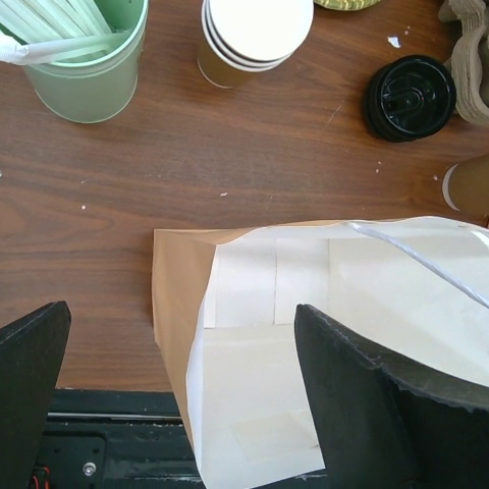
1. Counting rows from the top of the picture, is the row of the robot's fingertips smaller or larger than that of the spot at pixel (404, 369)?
smaller
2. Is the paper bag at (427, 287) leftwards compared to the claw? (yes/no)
no
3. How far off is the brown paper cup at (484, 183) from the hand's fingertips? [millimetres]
434
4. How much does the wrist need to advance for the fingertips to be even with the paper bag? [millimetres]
100
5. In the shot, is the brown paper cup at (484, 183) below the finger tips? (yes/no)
no
